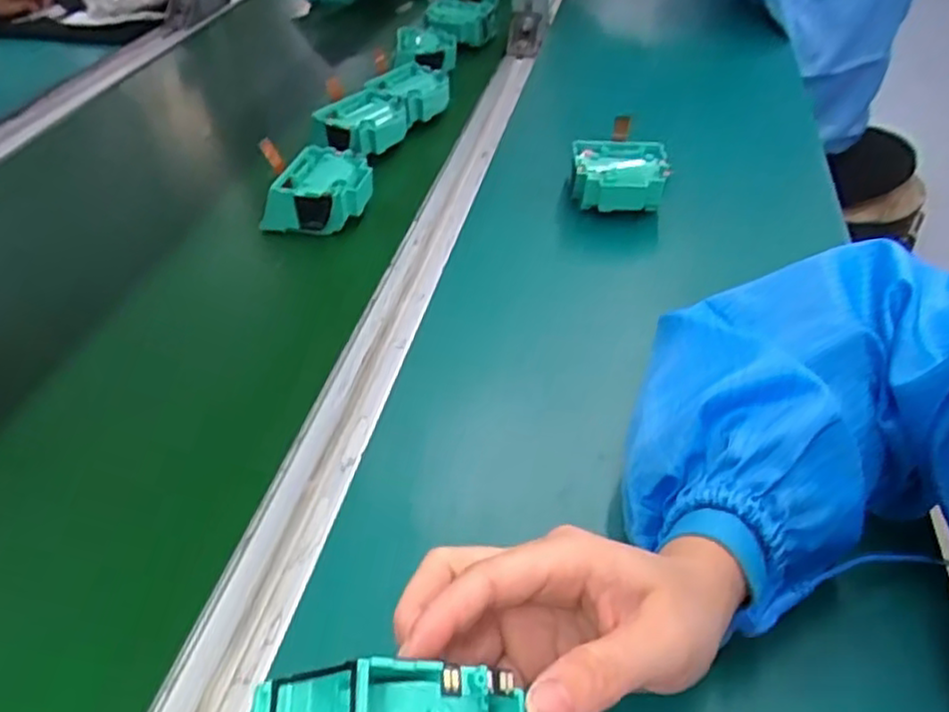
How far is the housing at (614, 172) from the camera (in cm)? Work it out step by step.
Edge pixels: (571, 176), (669, 176)
True span ≈ 7.8 cm
Span in the image = 669 - 571 = 98 px
Focal length ≈ 710 px
Distance = focal length × true span / span in the image = 710 × 7.8 / 98 = 56.5 cm
